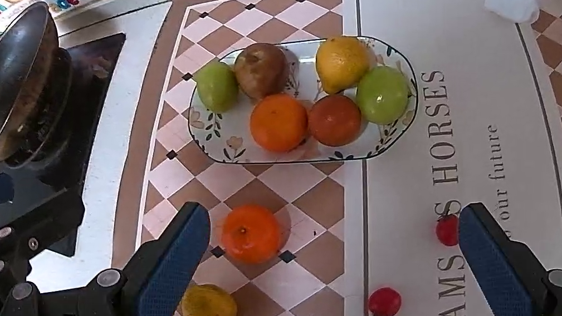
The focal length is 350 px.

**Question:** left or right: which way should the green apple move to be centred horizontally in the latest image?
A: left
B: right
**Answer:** A

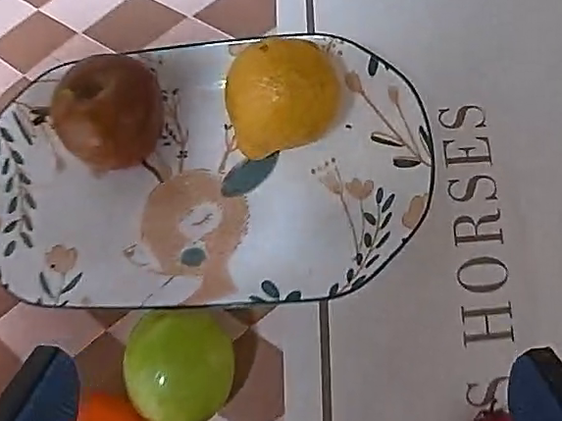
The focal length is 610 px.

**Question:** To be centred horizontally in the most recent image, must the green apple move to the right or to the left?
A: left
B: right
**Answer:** B

